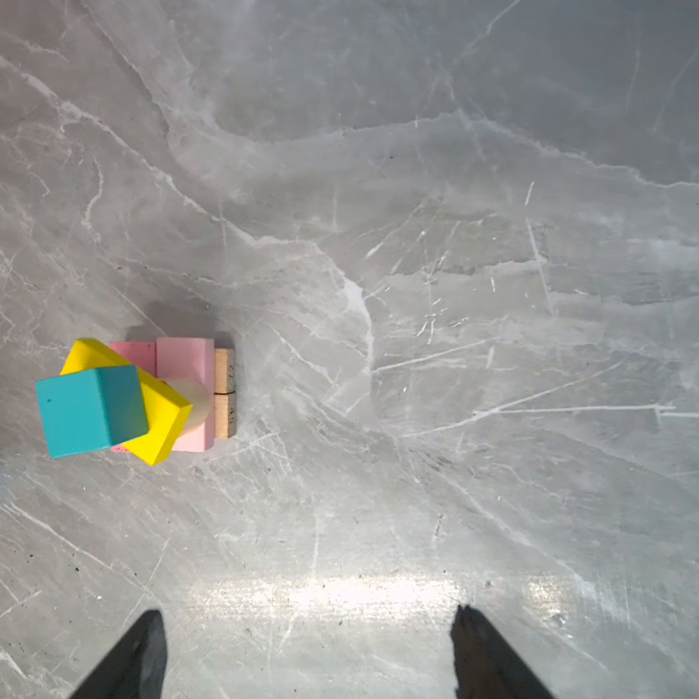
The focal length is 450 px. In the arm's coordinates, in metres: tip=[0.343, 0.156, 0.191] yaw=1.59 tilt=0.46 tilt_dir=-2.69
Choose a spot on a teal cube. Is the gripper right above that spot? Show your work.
Teal cube: at (89, 410)
Where the gripper would land: (365, 451)
Error right in the picture ≈ -0.101 m
Error up in the picture ≈ 0.034 m
Picture right, in the arm's axes = (cos(yaw), sin(yaw)) = (cos(1.59), sin(1.59)) = (-0.019, 1.000)
Picture up, in the arm's axes = (-sin(yaw), cos(yaw)) = (-1.000, -0.019)
Move = error right * picture right + error up * picture up = -0.101 * (-0.019, 1.000) + 0.034 * (-1.000, -0.019) = (-0.032, -0.102) m
Target = tip + move = (0.343, 0.156) + (-0.032, -0.102) = (0.311, 0.054) m
Length of the move = sqrt((-0.032)^2 + (-0.102)^2) = 0.107 m
Lined up (within 0.02 m)? 0.107 >= 0.02, so no
